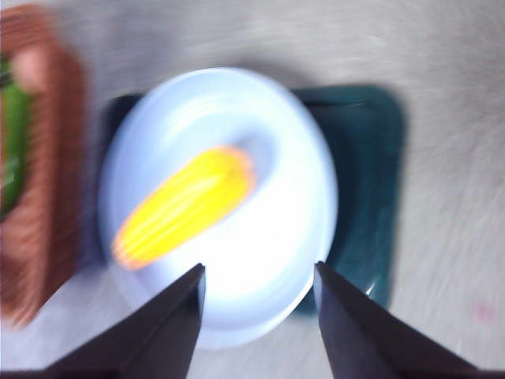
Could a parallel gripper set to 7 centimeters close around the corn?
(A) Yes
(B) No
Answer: (A)
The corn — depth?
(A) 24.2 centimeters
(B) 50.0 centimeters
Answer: (A)
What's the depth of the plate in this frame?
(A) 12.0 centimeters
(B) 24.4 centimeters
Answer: (B)
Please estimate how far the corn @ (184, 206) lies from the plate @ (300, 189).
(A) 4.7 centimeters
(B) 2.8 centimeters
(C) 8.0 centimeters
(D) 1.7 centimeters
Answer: (C)
